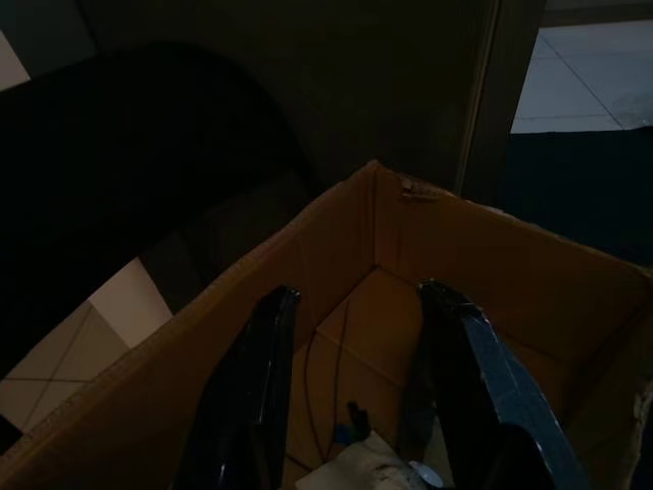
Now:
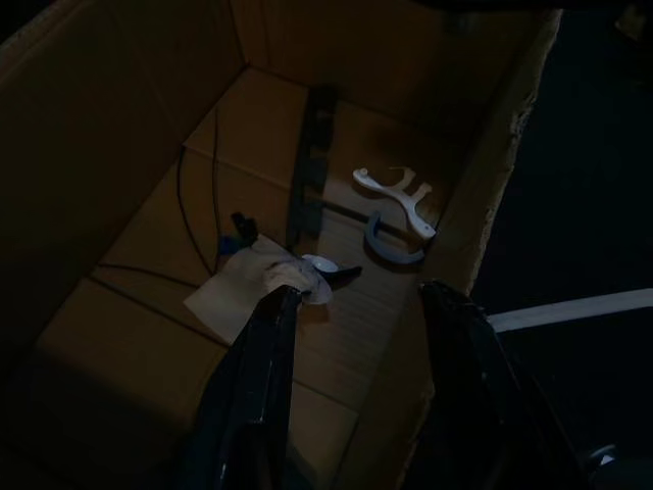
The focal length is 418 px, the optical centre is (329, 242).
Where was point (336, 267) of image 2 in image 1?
[441, 483]
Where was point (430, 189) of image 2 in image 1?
hidden
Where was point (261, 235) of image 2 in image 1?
[373, 431]
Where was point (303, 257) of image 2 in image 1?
[410, 464]
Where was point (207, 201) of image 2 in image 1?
[329, 386]
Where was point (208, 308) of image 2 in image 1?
out of view
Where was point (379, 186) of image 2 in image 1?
hidden
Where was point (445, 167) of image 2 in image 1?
[556, 394]
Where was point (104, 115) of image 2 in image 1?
hidden
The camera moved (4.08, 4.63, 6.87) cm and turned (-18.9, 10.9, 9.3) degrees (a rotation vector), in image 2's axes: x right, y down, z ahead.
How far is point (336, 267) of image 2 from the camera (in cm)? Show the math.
In image 1: (441, 483)
Lens distortion: small
Corrected for the turn = (441, 483) rotated by (18.9, -10.9, -9.3) degrees = (373, 307)
Shift in y = 307 - 267 = 40 px
Pixels from centre = 307 - 242 = 65 px
Depth = (focal length × move down - pixels from centre × move ahead) / shift = (418 × 4.63 - 65 × 6.87) / 40 = (1935.34 - 446.55) / 40 = 1488.79 / 40 = 37.2 cm
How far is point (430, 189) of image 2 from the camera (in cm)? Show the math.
In image 1: hidden, so can't triangulate
Depth ≈ 40.1 cm
